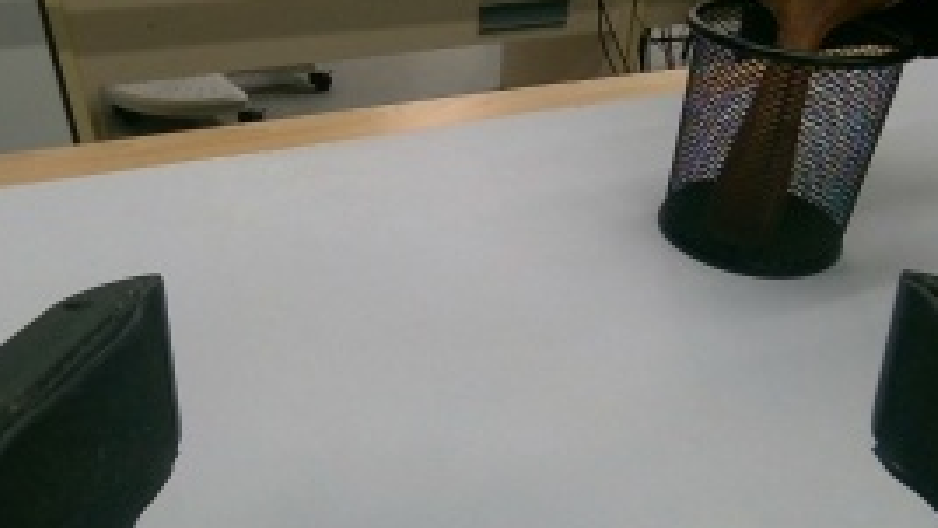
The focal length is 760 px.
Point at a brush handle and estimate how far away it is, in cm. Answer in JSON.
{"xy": [747, 204], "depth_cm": 31.9}
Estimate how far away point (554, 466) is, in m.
0.236
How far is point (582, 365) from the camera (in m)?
0.278
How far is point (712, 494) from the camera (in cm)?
22.8
